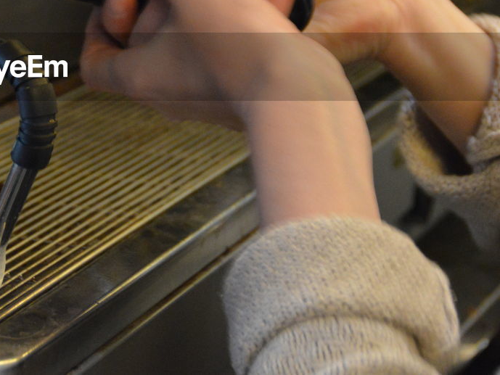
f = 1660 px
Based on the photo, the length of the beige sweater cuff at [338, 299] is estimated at 96 mm.
